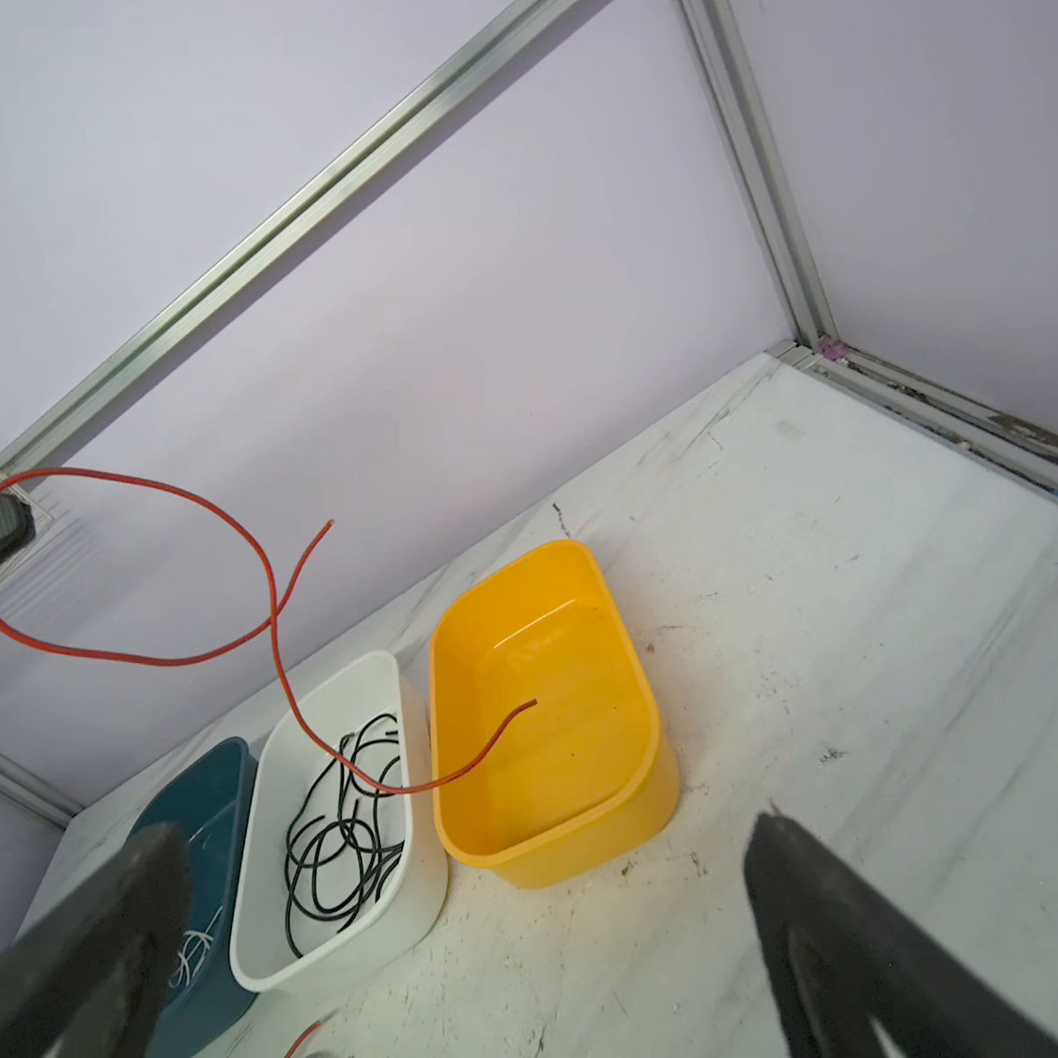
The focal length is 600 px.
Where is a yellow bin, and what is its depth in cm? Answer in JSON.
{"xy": [573, 791], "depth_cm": 41.9}
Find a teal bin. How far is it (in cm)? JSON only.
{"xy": [203, 802], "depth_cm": 64.1}
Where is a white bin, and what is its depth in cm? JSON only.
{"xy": [368, 692], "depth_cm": 59.1}
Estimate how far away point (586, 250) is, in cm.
61.5
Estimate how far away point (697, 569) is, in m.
0.496
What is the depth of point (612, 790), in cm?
40.2
